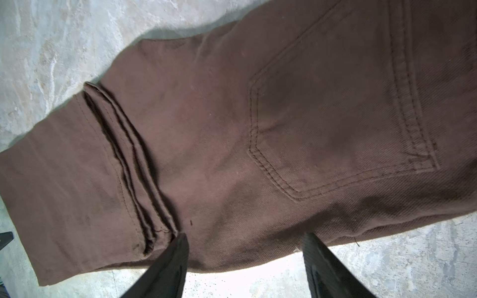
**Question:** If depth is the z coordinate along the optical axis, pointing away from the lens, is the depth of the stitched hem higher than that of the back pocket?
**Answer:** Yes.

**Question:** Starting from the centre of the picture, which direction leads toward the back pocket, right or left?
**Answer:** Right.

**Question:** If I'm looking into the lens and want the stitched hem moved next to the back pocket, do I move it to my left or right?
**Answer:** Left.

**Question:** If the stitched hem must end up exactly halfway across the photo, which way does it travel, right or left?
**Answer:** Right.

**Question:** Sorting the stitched hem and the back pocket by pixel row counted from the top, largest first, which ends up first in the list: the back pocket or the stitched hem?
**Answer:** The stitched hem.

